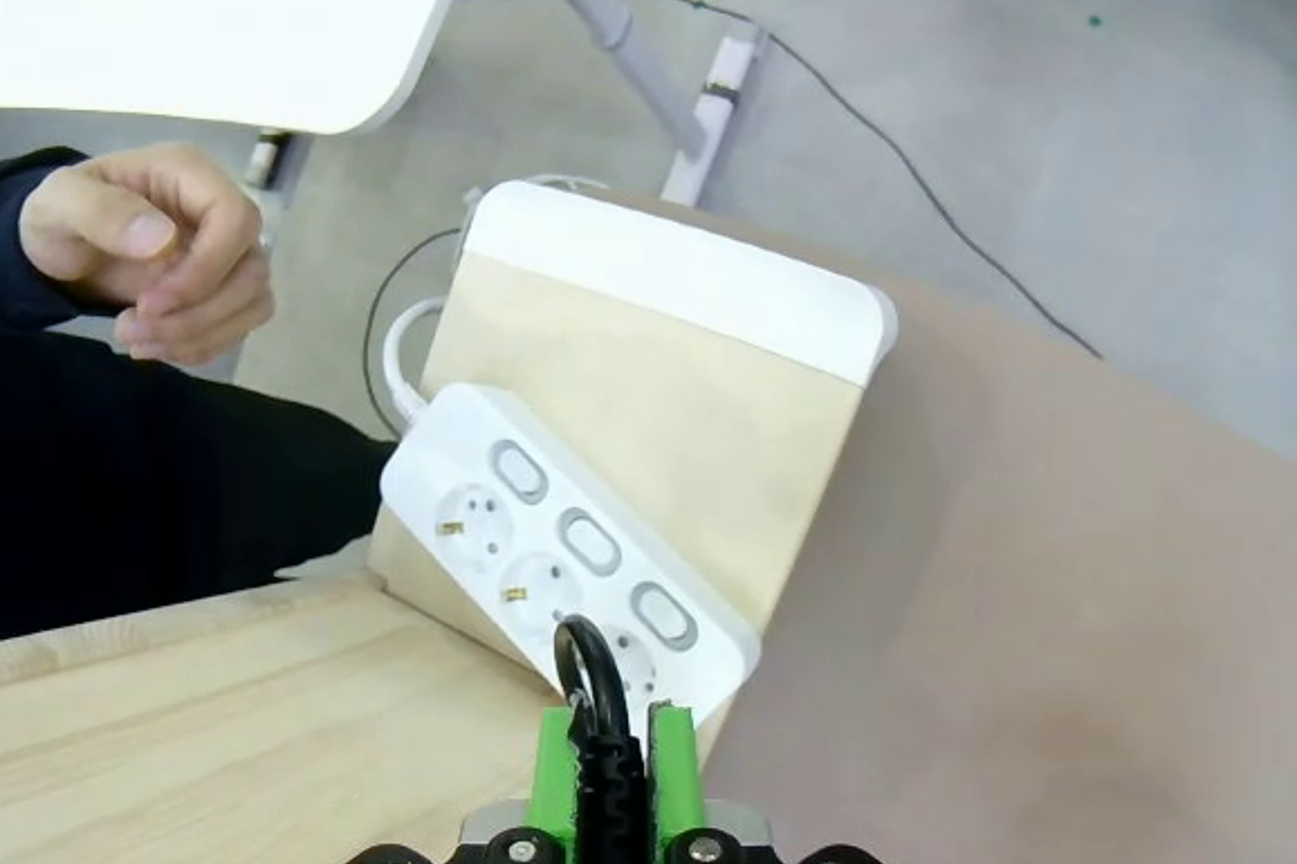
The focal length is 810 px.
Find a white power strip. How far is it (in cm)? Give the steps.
Pixel: (541, 544)
Edge pixels: (412, 423), (709, 710)
Span in pixels = sqrt((709 - 412)^2 + (710 - 423)^2) = 413 px
Real span ≈ 17.8 cm
Distance from the camera = focal length * real span / span in pixels = 810 * 17.8 / 413 = 34.9 cm
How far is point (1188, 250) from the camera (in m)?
0.97
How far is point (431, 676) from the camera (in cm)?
33.6
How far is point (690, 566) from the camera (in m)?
0.35
